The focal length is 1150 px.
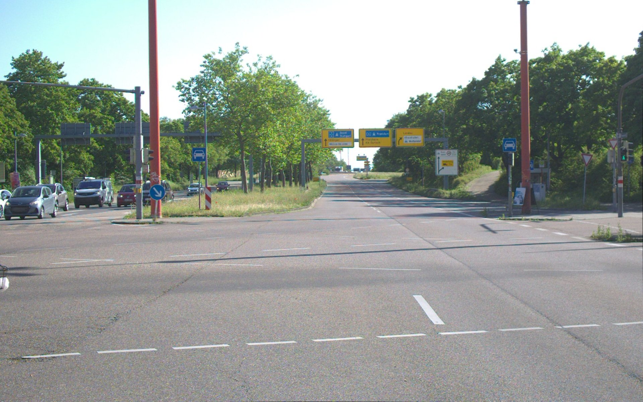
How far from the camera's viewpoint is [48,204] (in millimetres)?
50698

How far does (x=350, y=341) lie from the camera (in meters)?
11.4

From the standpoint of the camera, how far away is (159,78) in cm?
4807

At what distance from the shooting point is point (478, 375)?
9.45 metres

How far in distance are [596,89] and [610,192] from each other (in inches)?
260

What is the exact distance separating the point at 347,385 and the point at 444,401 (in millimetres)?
925

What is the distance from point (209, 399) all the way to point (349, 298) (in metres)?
6.78

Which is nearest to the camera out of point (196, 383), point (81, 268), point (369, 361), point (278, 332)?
point (196, 383)

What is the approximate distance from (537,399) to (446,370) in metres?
1.37

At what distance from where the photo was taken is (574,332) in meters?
12.2

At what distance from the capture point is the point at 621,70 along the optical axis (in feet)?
237

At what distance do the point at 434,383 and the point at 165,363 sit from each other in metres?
2.43

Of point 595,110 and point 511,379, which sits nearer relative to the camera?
point 511,379

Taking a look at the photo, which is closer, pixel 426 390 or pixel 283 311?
pixel 426 390

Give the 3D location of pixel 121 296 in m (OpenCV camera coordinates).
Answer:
(-2.65, 1.33, 15.33)

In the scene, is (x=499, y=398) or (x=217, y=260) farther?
(x=217, y=260)

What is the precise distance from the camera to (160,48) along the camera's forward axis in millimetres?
47922

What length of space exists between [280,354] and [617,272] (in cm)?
1049

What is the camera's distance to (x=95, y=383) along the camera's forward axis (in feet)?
29.8

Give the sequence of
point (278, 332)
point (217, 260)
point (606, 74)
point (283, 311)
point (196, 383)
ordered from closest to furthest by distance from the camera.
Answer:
point (196, 383), point (278, 332), point (283, 311), point (217, 260), point (606, 74)

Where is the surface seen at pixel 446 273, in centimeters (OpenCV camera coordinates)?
(214, 129, 1932)

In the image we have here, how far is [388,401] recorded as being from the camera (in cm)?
829

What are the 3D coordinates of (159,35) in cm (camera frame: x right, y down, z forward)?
(-666, -671, 4791)
